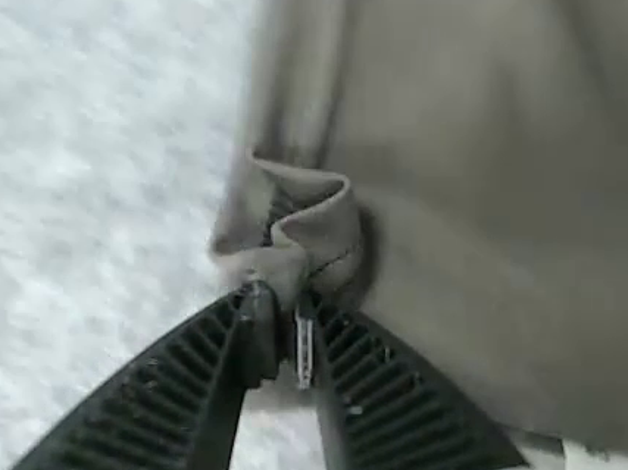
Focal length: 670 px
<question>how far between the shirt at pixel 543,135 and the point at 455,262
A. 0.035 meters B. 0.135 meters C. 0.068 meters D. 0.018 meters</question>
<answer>A</answer>
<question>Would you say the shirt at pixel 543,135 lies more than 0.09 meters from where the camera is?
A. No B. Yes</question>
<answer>B</answer>
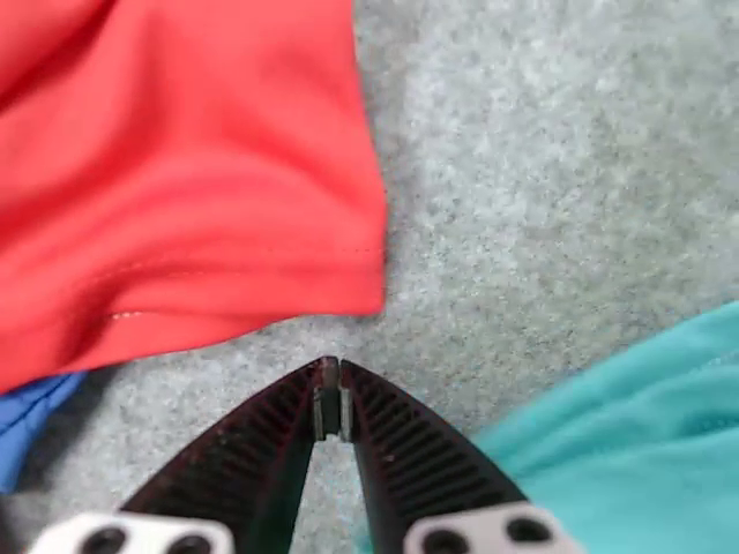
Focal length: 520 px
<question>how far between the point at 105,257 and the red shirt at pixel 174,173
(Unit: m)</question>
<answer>0.022 meters</answer>
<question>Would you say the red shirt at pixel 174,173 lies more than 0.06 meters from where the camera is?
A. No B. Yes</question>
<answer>B</answer>
